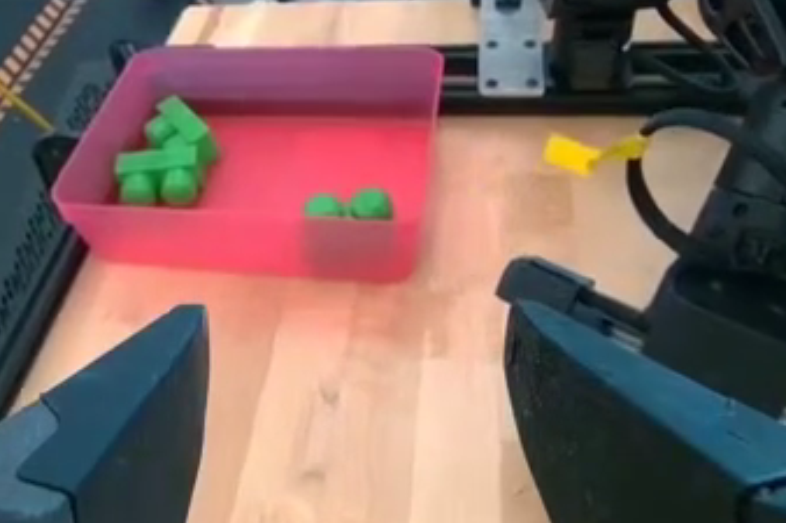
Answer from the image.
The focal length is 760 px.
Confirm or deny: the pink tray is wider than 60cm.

No

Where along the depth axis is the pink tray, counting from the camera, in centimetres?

Around 62.1cm

